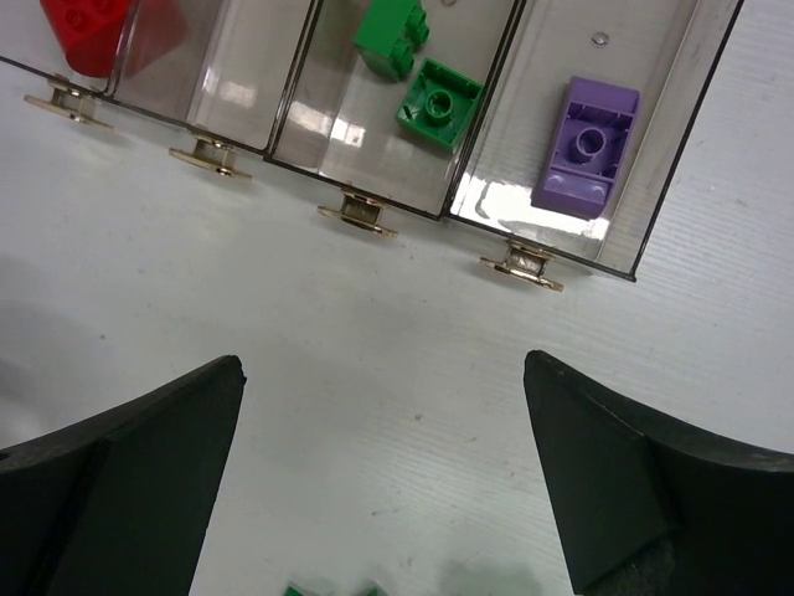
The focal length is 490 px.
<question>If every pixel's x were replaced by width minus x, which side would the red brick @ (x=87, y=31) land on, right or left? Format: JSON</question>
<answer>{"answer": "right"}</answer>
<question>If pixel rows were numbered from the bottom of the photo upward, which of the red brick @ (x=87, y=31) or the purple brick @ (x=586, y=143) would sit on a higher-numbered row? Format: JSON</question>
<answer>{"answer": "the red brick"}</answer>
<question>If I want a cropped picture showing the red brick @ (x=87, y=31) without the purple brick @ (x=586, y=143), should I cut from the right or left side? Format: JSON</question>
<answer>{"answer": "right"}</answer>
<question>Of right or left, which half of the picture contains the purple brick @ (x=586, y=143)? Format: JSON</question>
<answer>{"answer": "right"}</answer>
